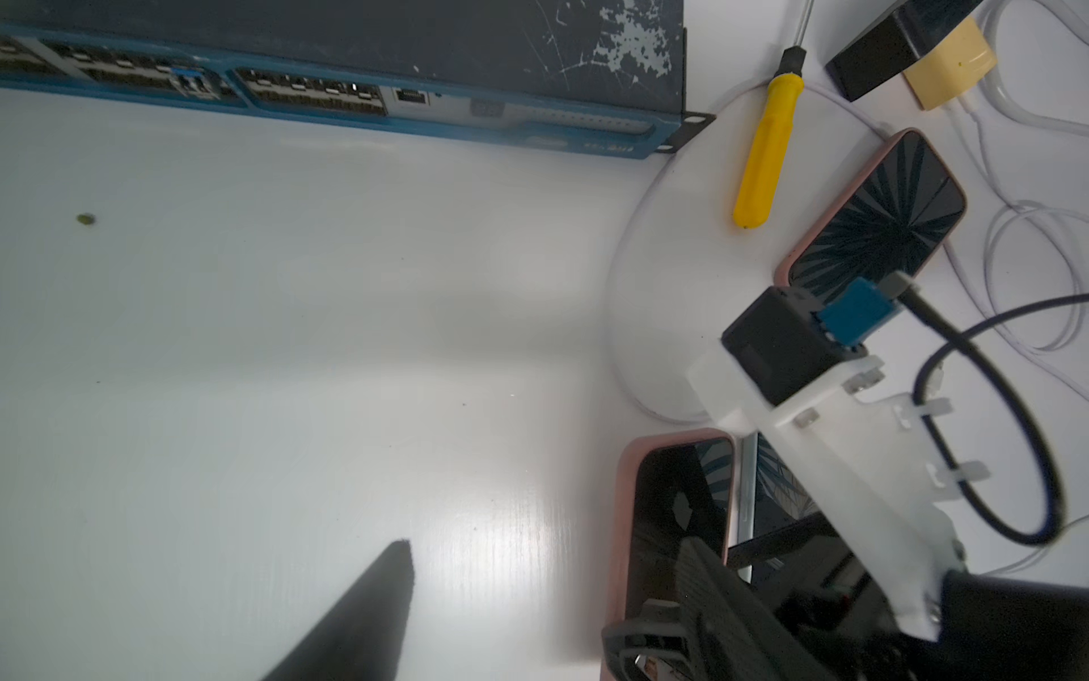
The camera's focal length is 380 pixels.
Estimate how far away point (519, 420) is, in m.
0.214
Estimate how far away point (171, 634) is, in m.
0.177
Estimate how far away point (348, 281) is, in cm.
19.8
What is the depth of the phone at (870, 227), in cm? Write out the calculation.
True span ≈ 7.5 cm
Edge pixels: (838, 199), (919, 269)
Apparent span = √((919 - 838)² + (269 - 199)²) = 107 px
Distance from the camera = focal length × true span / apparent span = 380 × 7.5 / 107 = 26.6 cm
